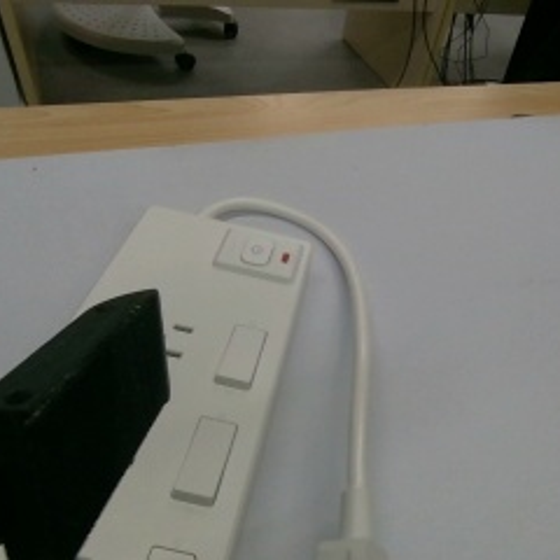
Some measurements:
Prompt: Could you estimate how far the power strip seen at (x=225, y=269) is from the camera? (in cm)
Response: Roughly 23.4 cm

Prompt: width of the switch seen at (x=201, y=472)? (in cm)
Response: Roughly 1.3 cm

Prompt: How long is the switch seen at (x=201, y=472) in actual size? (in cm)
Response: Roughly 2.9 cm

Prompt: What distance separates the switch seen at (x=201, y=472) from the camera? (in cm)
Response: Roughly 16.8 cm

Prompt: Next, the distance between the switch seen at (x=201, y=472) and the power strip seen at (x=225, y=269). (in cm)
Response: Roughly 9.6 cm

